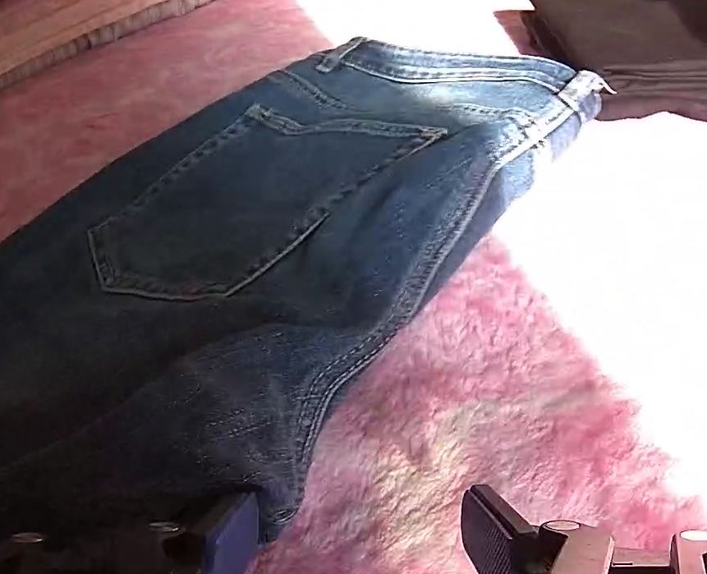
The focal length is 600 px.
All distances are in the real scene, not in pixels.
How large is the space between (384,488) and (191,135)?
0.26 metres

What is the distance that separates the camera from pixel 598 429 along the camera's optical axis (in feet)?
0.71

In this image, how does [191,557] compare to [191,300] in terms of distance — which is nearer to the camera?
[191,557]

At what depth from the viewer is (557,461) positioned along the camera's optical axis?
0.21 m

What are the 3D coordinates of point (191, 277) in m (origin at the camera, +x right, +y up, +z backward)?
(-0.075, 0.005, -0.282)

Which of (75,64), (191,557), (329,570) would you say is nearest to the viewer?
(191,557)

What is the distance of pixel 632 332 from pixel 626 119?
0.20 meters

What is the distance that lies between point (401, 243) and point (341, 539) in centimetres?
12.4

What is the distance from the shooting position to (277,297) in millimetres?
257

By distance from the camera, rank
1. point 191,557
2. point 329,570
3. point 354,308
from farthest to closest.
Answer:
point 354,308 > point 329,570 > point 191,557

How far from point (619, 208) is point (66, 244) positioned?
30.6 centimetres

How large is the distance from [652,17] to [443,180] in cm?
32.2

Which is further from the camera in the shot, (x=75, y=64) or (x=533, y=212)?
(x=75, y=64)

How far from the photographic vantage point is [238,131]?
0.37 meters

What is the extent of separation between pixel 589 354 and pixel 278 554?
0.15 m

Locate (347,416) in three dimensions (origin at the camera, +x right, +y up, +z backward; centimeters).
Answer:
(-0.2, -4.8, -22.8)

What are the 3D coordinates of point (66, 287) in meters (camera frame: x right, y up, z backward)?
(-0.146, 0.002, -0.292)

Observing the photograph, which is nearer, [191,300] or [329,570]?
[329,570]

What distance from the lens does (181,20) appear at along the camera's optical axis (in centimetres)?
68.2

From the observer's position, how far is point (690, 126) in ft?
1.27

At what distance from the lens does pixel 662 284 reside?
277 millimetres

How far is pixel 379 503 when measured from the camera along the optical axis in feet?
0.66

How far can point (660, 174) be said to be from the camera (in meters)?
0.35
